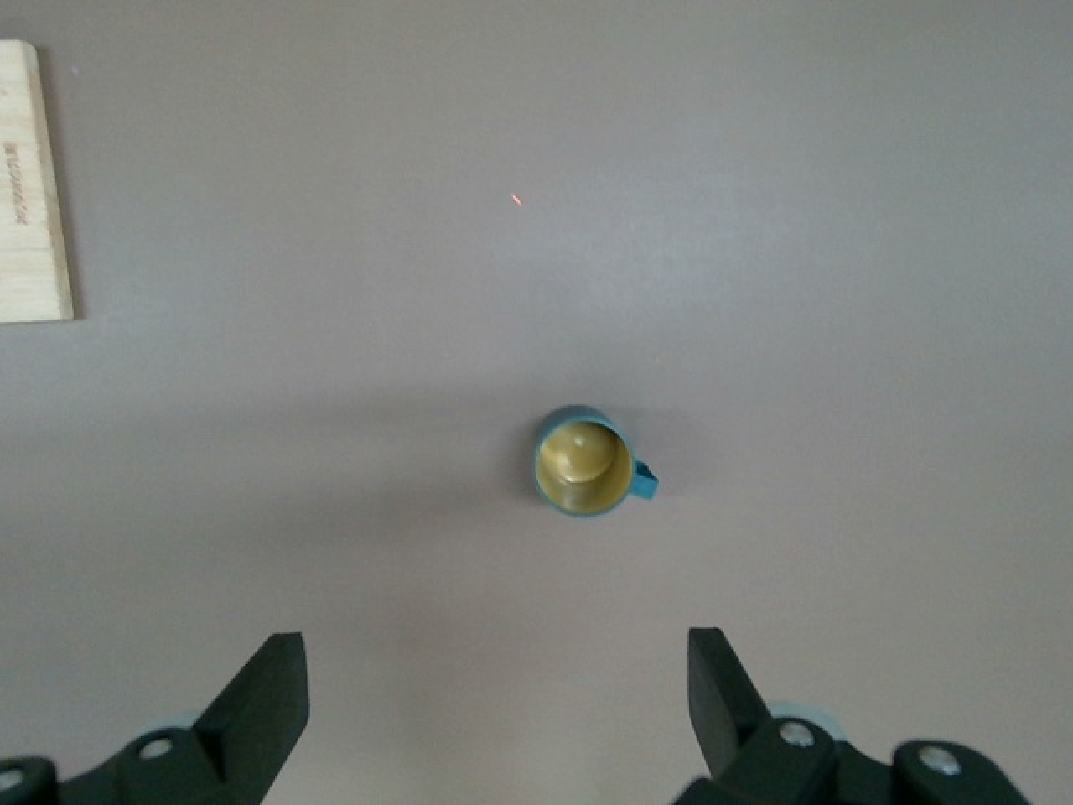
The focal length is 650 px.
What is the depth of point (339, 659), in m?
0.65
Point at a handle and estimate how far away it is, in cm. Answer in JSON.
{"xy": [646, 482], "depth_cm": 56.4}
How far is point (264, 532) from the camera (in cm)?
62.8
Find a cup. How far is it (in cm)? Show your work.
Pixel: (587, 468)
Edge pixels: (547, 416), (614, 507)
Size in the image = sqrt((614 - 547)^2 + (507 - 416)^2) = 113 px
Physical size: about 10.6 cm
Distance = focal length * physical size / size in the image = 650 * 10.6 / 113 = 61.0 cm
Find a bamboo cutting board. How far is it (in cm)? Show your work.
Pixel: (36, 285)
Edge pixels: (36, 62), (36, 321)
Size in the image = 321 - 62 = 259 px
Physical size: about 22.6 cm
Distance = focal length * physical size / size in the image = 650 * 22.6 / 259 = 56.7 cm
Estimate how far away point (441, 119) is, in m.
0.57
